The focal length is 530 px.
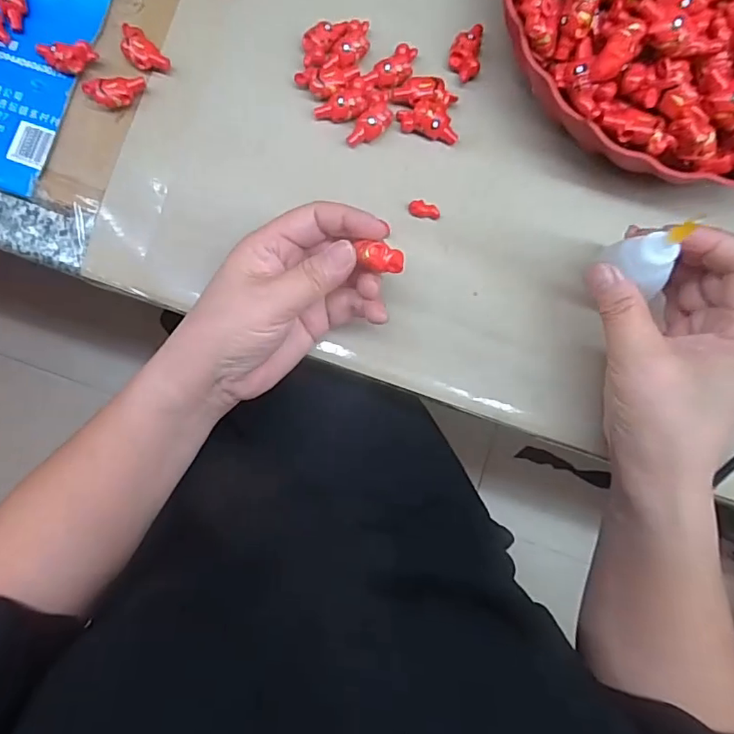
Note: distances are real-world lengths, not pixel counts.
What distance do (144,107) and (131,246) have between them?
9.0cm

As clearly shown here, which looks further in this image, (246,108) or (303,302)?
(246,108)

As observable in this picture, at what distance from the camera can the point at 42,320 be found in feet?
3.886

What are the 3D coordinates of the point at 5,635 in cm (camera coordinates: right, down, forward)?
(-16.8, 12.4, 22.7)

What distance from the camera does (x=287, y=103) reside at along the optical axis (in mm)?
322

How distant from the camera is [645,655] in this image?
314 millimetres

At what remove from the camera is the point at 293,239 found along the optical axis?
0.273 metres

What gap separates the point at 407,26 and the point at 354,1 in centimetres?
3.9

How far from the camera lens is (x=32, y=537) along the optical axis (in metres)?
0.268

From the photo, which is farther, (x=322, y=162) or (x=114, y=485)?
(x=322, y=162)

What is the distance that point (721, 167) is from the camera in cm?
31.0

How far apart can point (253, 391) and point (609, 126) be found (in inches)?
9.11

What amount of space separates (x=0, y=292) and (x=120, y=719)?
46.48 inches

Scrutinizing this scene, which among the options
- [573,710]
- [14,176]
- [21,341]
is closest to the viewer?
[573,710]

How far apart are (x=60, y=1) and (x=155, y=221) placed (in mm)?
160

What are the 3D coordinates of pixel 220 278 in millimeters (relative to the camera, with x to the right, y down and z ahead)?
(-78, -47, 266)

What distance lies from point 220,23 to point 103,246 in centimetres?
16.1

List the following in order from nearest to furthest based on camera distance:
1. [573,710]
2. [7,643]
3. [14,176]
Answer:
1. [7,643]
2. [573,710]
3. [14,176]

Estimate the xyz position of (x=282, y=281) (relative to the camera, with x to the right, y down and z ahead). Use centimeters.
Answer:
(-4.4, -4.3, 25.9)

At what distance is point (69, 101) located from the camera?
0.306 meters

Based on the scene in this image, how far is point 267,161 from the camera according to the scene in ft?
1.056

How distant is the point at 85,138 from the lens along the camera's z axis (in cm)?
30.7

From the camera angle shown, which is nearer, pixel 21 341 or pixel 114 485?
pixel 114 485
